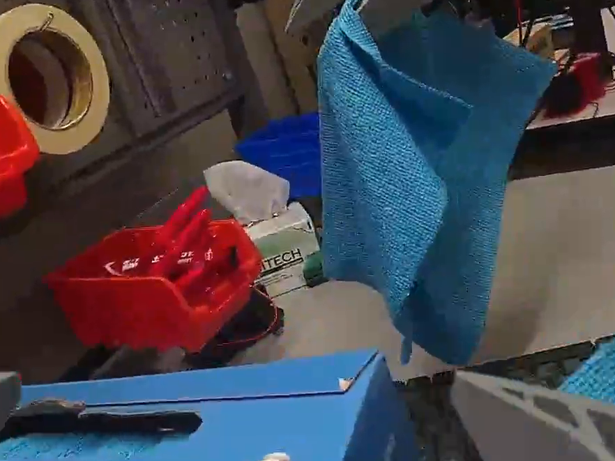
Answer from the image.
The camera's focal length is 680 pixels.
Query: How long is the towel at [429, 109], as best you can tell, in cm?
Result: about 18.5cm
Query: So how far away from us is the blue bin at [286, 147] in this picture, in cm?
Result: about 80.3cm
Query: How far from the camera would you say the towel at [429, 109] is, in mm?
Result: about 402mm
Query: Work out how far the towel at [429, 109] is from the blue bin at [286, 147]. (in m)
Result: about 0.405m
